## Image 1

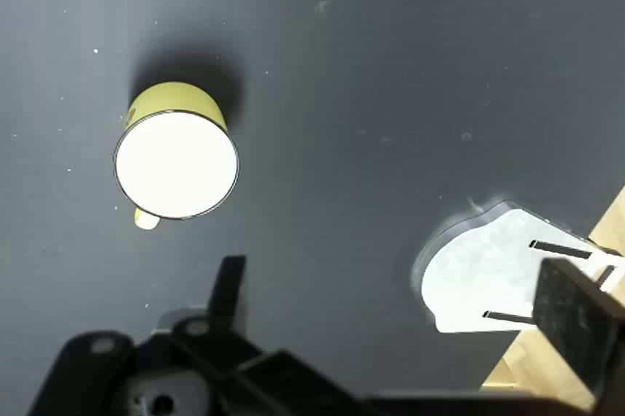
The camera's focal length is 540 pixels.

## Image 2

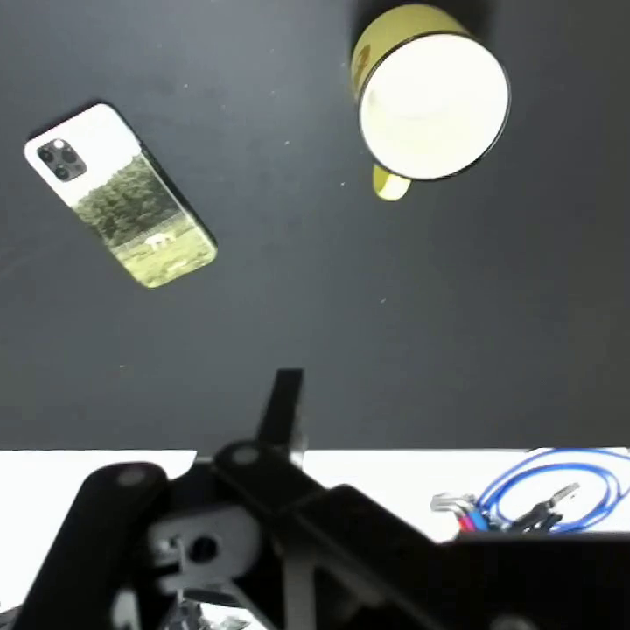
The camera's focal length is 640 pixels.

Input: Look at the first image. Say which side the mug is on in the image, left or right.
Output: left
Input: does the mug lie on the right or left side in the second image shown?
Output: right
